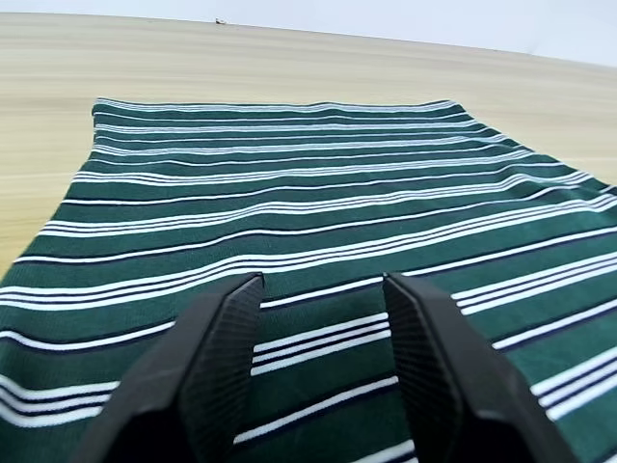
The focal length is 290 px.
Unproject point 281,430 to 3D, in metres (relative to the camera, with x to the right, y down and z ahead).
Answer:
(-0.010, 0.056, 0.090)

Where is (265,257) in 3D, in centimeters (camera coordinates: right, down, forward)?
(-2.3, 0.4, 13.7)

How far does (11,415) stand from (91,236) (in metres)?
0.068

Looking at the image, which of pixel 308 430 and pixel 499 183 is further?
pixel 499 183

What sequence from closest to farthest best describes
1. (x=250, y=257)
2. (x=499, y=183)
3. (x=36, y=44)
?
(x=250, y=257), (x=499, y=183), (x=36, y=44)

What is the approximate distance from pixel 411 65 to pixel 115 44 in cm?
37.3

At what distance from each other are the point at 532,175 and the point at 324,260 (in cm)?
18.4

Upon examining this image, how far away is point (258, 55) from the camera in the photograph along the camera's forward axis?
35.9cm

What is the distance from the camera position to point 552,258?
15.4 centimetres

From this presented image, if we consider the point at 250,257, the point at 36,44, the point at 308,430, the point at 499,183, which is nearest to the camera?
the point at 308,430

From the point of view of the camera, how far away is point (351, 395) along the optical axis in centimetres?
9.9

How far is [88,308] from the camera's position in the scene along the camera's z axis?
10.5 centimetres

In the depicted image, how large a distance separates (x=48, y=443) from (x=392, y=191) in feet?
0.622

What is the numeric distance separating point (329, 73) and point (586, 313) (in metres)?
0.332

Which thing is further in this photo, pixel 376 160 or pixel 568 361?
pixel 376 160

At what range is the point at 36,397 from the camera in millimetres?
89

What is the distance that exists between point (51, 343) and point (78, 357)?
0.012 metres

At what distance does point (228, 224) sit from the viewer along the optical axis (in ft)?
0.491

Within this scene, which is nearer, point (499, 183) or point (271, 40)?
point (499, 183)

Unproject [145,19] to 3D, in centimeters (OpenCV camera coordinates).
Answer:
(-23.8, -32.2, 40.6)

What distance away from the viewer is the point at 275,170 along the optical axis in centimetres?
19.0

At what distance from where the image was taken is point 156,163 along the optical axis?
7.13 inches

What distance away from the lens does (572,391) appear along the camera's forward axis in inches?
4.26
